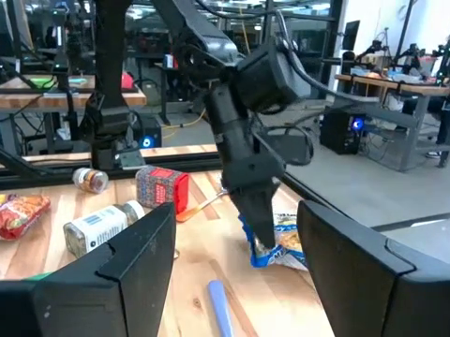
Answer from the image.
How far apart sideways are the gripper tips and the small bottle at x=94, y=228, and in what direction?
left by 17.2 cm
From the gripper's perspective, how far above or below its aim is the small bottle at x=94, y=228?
down by 16.6 cm
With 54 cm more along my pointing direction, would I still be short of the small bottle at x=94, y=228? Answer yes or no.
no
